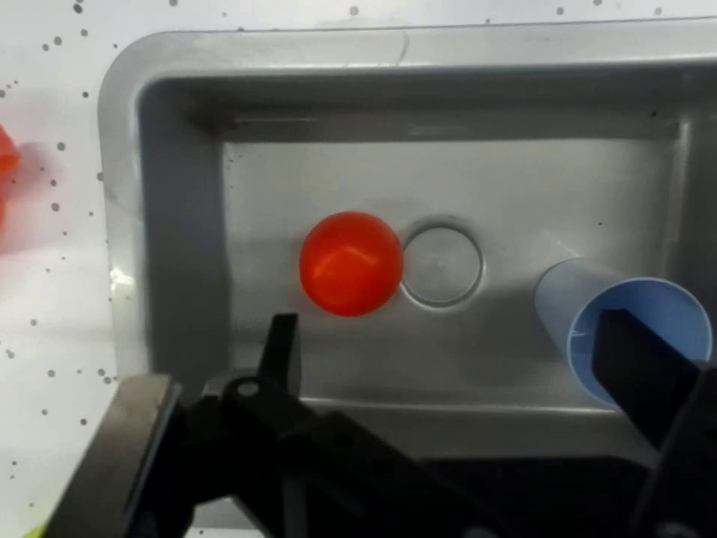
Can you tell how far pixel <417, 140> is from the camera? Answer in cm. 24.1 cm
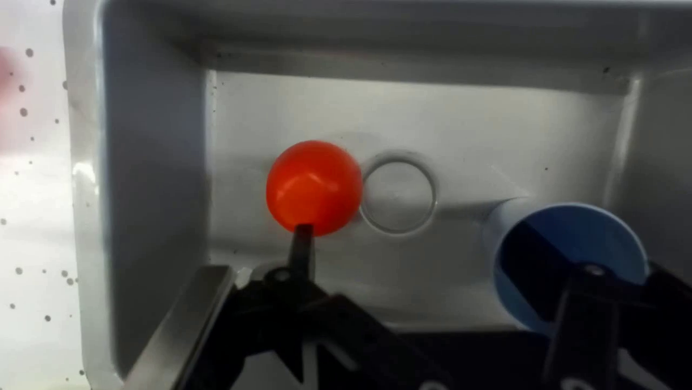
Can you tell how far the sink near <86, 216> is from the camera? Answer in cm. 15.3 cm
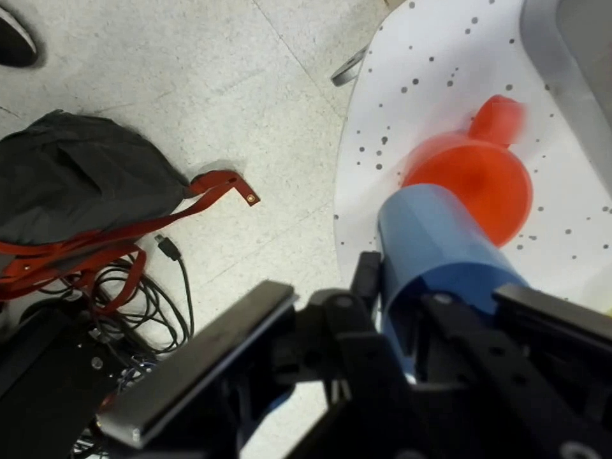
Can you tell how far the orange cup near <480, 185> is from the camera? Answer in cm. 20.5 cm
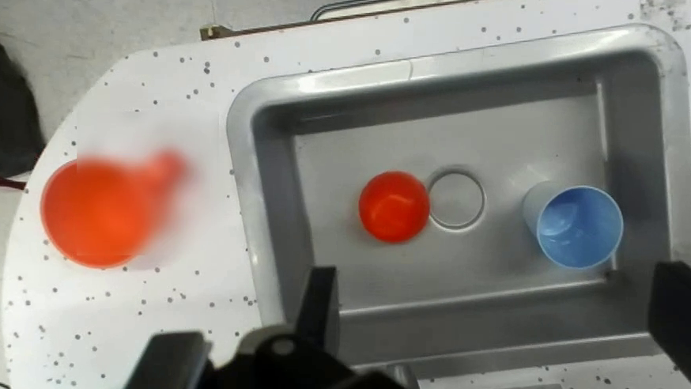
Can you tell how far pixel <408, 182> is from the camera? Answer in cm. 36.2 cm
